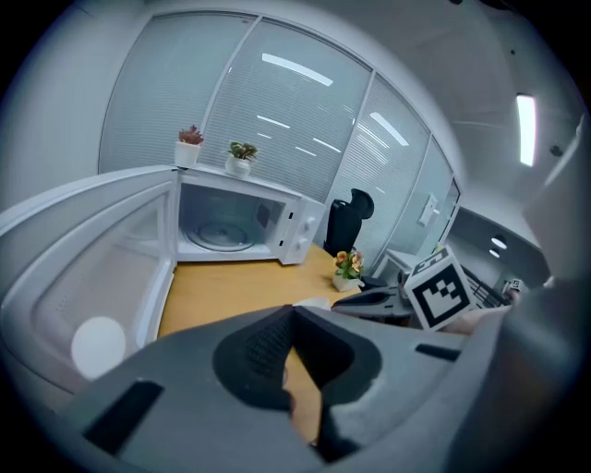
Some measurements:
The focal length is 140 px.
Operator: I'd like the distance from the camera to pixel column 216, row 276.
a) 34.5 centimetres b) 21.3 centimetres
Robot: a
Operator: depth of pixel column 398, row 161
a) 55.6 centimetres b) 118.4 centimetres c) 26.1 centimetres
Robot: b
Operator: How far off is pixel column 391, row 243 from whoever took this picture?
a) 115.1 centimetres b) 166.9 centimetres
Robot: b
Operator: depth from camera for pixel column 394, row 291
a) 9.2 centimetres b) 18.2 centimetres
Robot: b
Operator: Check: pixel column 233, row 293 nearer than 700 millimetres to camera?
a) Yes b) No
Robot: a
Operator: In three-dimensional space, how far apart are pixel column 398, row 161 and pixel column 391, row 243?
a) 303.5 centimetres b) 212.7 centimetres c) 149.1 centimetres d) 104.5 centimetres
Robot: d
